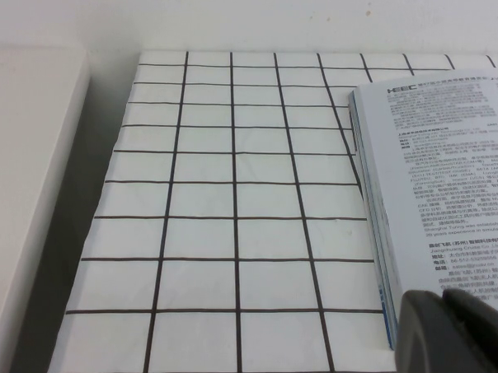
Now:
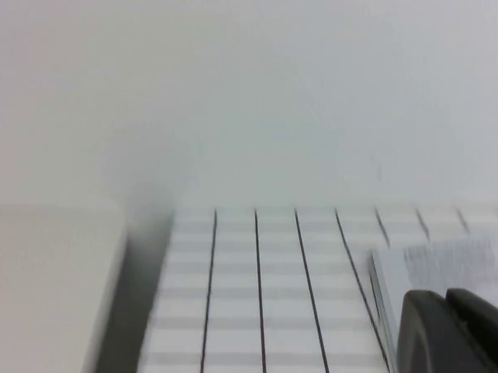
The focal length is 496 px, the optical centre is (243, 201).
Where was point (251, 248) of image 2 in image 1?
[226, 90]
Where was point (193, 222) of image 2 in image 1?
[161, 64]
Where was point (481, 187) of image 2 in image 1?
[475, 18]
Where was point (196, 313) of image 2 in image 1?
[168, 156]
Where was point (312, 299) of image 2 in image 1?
[290, 140]
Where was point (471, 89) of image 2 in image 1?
out of view
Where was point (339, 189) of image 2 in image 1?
[322, 22]
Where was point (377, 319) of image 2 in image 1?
[356, 158]
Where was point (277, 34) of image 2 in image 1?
out of view
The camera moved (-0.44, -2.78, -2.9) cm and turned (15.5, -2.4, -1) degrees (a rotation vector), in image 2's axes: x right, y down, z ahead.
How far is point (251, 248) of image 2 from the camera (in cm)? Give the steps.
In image 1: (226, 90)
Lens distortion: small
Without the rotation = (226, 90) rotated by (-15.5, 2.4, 1) degrees = (248, 226)
Parallax in y = 226 - 248 = -22 px
Pixels from centre = 226 - 201 = 25 px
Depth = (focal length * move down - pixels from centre * move ahead) / parallax = (496 * (-2.78) - 25 * (-2.9)) / (-22) = (-1378.88 - (-72.5)) / (-22) = -1306.38 / (-22) = 59.4 cm
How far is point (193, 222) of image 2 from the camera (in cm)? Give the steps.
In image 1: (161, 64)
Lens distortion: small
Without the rotation = (161, 64) rotated by (-15.5, 2.4, 1) degrees = (186, 201)
Parallax in y = 201 - 222 = -21 px
Pixels from centre = 201 - 201 = 0 px
Depth = (focal length * move down - pixels from centre * move ahead) / parallax = (496 * (-2.78) - 0 * (-2.9)) / (-21) = (-1378.88 - 0) / (-21) = -1378.88 / (-21) = 65.7 cm
